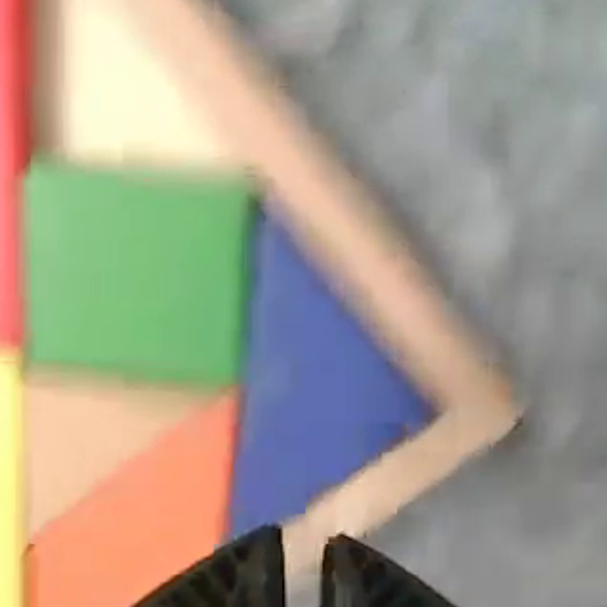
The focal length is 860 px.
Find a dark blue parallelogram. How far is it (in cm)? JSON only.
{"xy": [313, 394], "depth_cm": 15.8}
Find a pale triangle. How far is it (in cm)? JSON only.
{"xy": [117, 88], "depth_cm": 14.0}
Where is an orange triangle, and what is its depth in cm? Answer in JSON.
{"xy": [117, 546], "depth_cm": 16.6}
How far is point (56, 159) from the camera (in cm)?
14.3
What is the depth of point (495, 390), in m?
0.161
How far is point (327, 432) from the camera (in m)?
0.161
